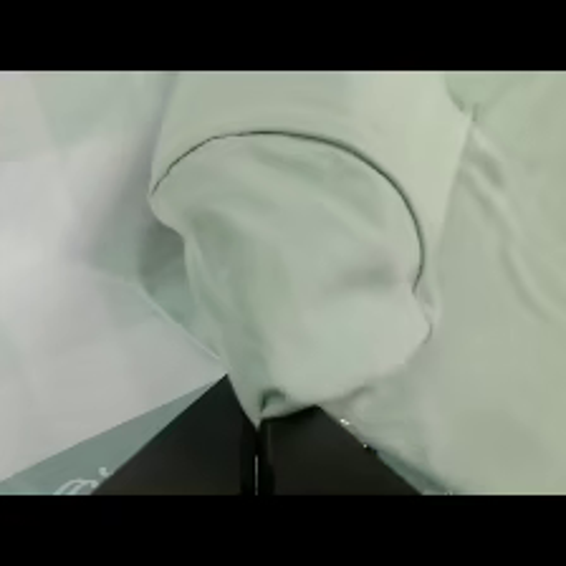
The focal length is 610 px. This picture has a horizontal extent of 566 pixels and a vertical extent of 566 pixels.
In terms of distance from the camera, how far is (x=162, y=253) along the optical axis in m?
0.26

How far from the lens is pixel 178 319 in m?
0.27

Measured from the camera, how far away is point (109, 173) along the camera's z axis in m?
0.25

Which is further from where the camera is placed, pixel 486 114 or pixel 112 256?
pixel 486 114

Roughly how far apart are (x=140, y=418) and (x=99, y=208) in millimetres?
92

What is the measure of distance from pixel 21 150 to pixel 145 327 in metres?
0.09

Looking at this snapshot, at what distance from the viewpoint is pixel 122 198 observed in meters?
0.25

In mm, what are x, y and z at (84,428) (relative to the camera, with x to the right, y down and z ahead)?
(-75, 57, 255)

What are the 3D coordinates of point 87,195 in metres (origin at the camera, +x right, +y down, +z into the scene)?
(-0.071, -0.039, 0.243)

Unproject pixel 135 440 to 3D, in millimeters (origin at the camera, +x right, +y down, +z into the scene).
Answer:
(-56, 65, 265)

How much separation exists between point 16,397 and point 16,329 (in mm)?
28

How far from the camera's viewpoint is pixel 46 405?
0.809ft

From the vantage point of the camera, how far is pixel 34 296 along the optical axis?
9.40 inches

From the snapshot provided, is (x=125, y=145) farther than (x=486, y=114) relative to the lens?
No

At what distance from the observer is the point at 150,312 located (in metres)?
0.26

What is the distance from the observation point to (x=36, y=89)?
0.752 feet

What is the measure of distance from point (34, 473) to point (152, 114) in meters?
0.15

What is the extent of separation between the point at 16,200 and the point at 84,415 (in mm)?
92

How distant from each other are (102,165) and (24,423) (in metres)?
0.11

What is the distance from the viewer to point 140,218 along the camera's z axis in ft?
0.83
